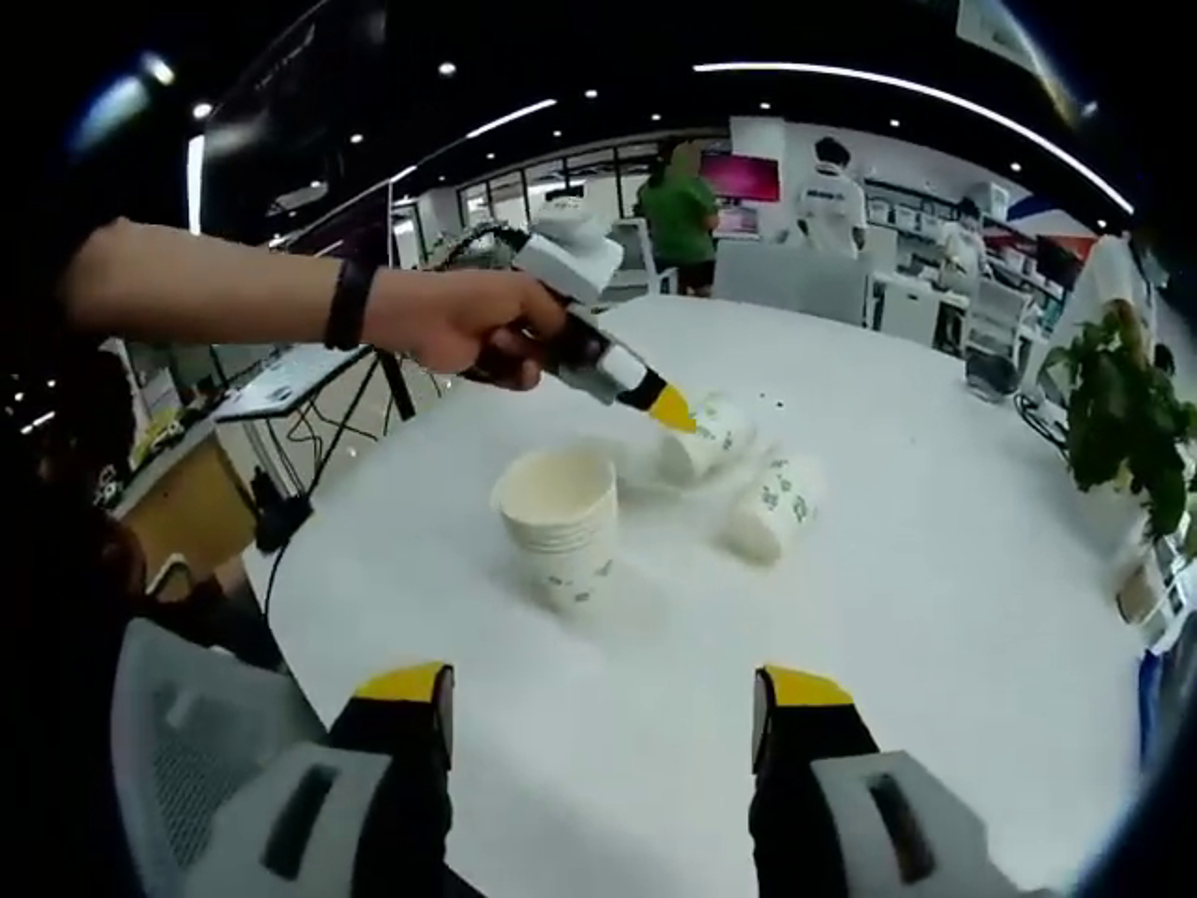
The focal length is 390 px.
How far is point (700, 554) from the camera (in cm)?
31.4
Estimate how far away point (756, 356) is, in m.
0.649
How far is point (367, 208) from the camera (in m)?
0.440
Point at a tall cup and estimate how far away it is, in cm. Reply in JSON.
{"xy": [554, 500], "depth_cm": 23.4}
